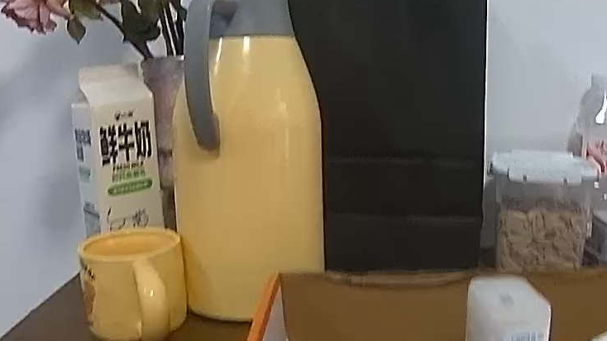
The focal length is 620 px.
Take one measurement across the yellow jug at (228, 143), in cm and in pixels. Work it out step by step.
Physical span ≈ 13.4 cm
Endpoints: (174, 145), (320, 141)
Span in pixels = √((320 − 174)² + (145 − 141)²) = 146 px
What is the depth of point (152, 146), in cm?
61.3
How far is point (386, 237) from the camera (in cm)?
68.2
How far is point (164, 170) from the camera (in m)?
0.633
